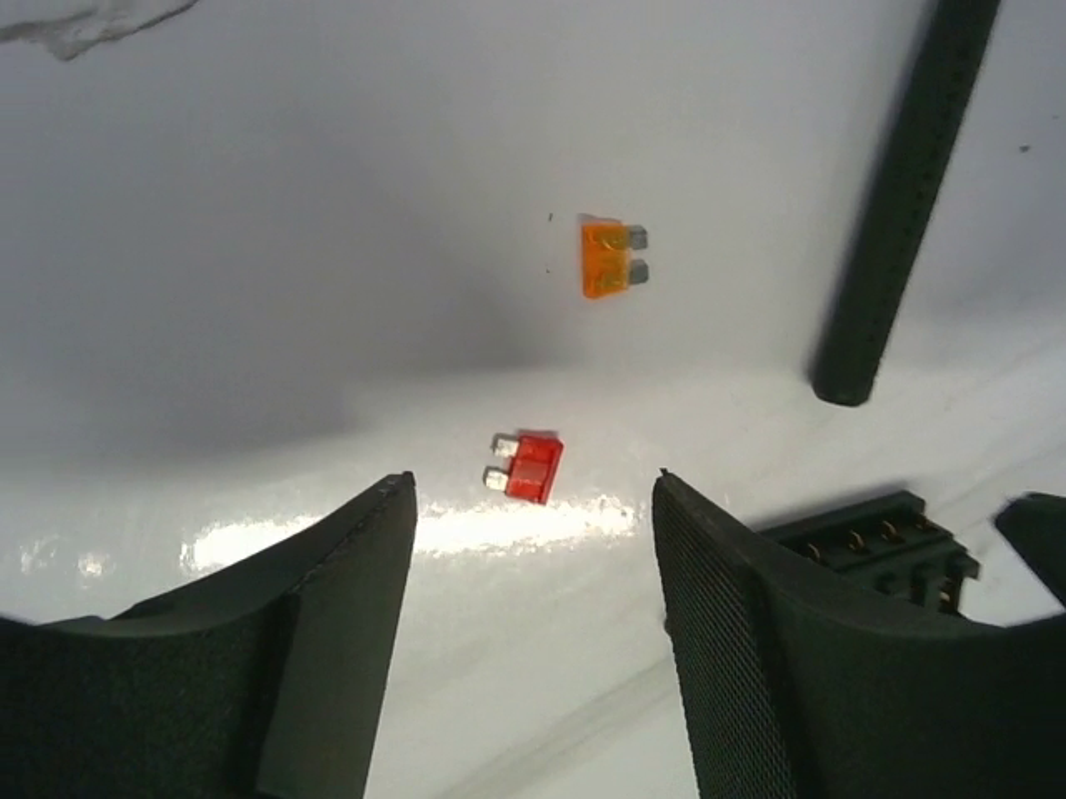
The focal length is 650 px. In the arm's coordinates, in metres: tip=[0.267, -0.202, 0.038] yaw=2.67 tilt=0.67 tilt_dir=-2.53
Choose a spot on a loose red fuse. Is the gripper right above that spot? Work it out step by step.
Loose red fuse: at (530, 466)
Spot straight below the gripper: (471, 437)
Gap right in the image ≈ 0.016 m
Gap up in the image ≈ -0.010 m
Image right, in the arm's axes = (cos(yaw), sin(yaw)) = (cos(2.67), sin(2.67)) = (-0.891, 0.454)
Image up, in the arm's axes = (-sin(yaw), cos(yaw)) = (-0.454, -0.891)
Move = gap right · image right + gap up · image up = 0.016 · (-0.891, 0.454) + (-0.010) · (-0.454, -0.891) = (-0.010, 0.016) m
Goal = tip + move = (0.267, -0.202) + (-0.010, 0.016) = (0.257, -0.186) m
Length of the move = √((-0.010)² + 0.016²) = 0.019 m
Lined up (within 0.02 m)? 0.019 < 0.02, so yes
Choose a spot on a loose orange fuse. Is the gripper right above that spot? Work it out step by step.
Loose orange fuse: at (610, 257)
Spot straight below the gripper: (471, 437)
Gap right in the image ≈ 0.039 m
Gap up in the image ≈ 0.047 m
Image right, in the arm's axes = (cos(yaw), sin(yaw)) = (cos(2.67), sin(2.67)) = (-0.891, 0.454)
Image up, in the arm's axes = (-sin(yaw), cos(yaw)) = (-0.454, -0.891)
Move = gap right · image right + gap up · image up = 0.039 · (-0.891, 0.454) + 0.047 · (-0.454, -0.891) = (-0.056, -0.024) m
Goal = tip + move = (0.267, -0.202) + (-0.056, -0.024) = (0.211, -0.226) m
Length of the move = √((-0.056)² + (-0.024)²) = 0.061 m
Lined up (within 0.02 m)? 0.061 ≥ 0.02, so no
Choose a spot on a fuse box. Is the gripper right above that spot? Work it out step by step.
Fuse box: at (875, 541)
Spot straight below the gripper: (471, 437)
Gap right in the image ≈ 0.137 m
Gap up in the image ≈ -0.050 m
Image right, in the arm's axes = (cos(yaw), sin(yaw)) = (cos(2.67), sin(2.67)) = (-0.891, 0.454)
Image up, in the arm's axes = (-sin(yaw), cos(yaw)) = (-0.454, -0.891)
Move = gap right · image right + gap up · image up = 0.137 · (-0.891, 0.454) + (-0.050) · (-0.454, -0.891) = (-0.099, 0.107) m
Goal = tip + move = (0.267, -0.202) + (-0.099, 0.107) = (0.168, -0.095) m
Length of the move = √((-0.099)² + 0.107²) = 0.146 m
Lined up (within 0.02 m)? 0.146 ≥ 0.02, so no
